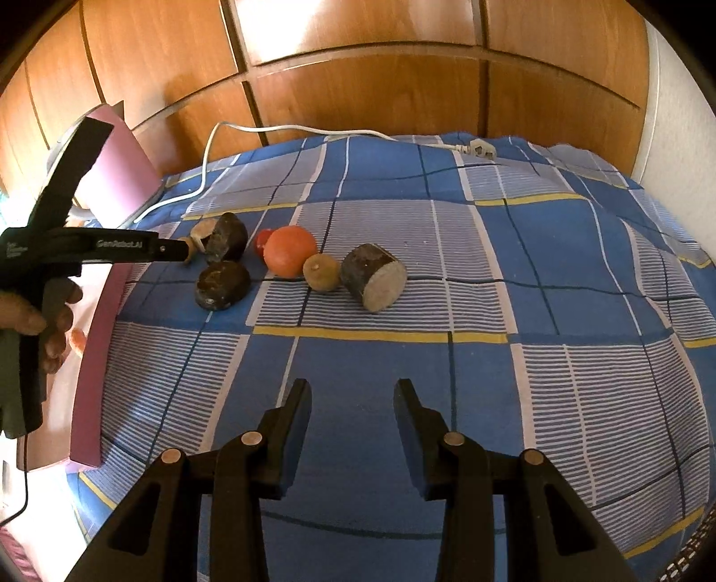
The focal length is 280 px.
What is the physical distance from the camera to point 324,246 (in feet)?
0.73

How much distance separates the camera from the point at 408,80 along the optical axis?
307 millimetres

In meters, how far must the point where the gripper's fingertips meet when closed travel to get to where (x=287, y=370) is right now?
0.04

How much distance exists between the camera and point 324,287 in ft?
0.58

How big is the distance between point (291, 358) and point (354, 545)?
0.11m

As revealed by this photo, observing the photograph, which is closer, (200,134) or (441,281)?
(441,281)

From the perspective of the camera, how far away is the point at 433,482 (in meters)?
0.06

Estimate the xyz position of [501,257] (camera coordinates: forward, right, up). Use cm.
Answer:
(18.8, 11.6, 4.3)

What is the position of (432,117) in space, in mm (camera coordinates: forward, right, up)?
(352, 132, 318)

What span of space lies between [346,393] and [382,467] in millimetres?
44

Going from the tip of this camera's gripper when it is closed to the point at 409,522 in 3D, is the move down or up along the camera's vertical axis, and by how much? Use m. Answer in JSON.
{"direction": "down", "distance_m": 0.056}

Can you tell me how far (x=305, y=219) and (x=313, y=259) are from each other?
0.09 m

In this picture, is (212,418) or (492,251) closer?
(212,418)

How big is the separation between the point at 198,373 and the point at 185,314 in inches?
2.41

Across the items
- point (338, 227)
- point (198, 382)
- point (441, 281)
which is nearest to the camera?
point (198, 382)

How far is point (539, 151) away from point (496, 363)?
0.40m

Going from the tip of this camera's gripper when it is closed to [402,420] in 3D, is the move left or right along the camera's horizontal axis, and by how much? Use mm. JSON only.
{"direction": "right", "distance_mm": 18}

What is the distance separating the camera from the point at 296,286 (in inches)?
7.77

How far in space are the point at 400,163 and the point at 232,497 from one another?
1.066 ft

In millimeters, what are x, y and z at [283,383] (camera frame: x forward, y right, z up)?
(148, -39, -40)

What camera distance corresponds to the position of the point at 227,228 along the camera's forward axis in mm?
207

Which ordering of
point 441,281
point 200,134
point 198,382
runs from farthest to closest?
point 200,134 → point 441,281 → point 198,382

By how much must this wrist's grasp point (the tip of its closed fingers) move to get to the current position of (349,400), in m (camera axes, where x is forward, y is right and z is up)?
(0.009, -0.002, -0.009)

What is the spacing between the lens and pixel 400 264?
0.16 metres

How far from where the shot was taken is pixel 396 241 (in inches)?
8.38

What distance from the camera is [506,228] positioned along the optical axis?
207 millimetres

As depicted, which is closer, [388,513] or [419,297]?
[388,513]
